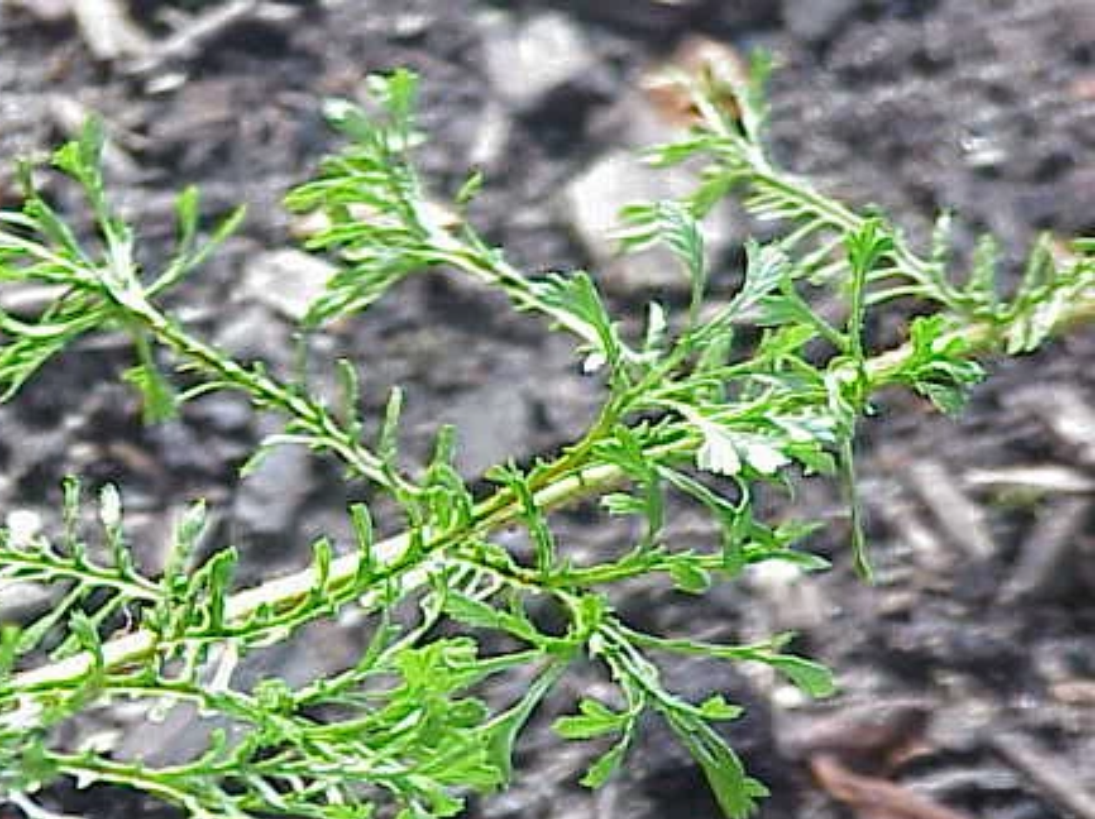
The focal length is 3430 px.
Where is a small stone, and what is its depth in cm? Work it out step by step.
Position in the image: (534, 59)
Opposite edges: (484, 61), (593, 54)
Size in pixels = sqrt((593 - 484)**2 + (61 - 54)**2) = 109 px
Real size ~ 1.8 cm
Depth = focal length * real size / size in pixels = 3430 * 1.8 / 109 = 56.6 cm
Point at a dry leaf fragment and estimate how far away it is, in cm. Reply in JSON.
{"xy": [901, 815], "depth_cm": 48.1}
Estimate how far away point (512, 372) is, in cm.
53.4
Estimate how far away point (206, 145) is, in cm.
56.7
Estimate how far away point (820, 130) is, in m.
0.567
